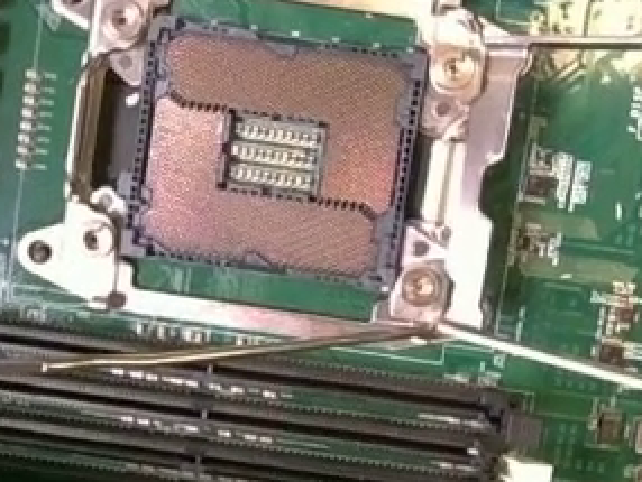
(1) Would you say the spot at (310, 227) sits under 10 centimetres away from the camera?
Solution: Nope.
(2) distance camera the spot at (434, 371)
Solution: 19.5 centimetres.
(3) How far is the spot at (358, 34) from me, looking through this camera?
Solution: 18.9 centimetres.
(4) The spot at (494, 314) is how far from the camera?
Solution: 19.4 centimetres.
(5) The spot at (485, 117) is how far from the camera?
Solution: 18.1 centimetres.
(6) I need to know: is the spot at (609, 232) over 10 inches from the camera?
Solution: Nope.
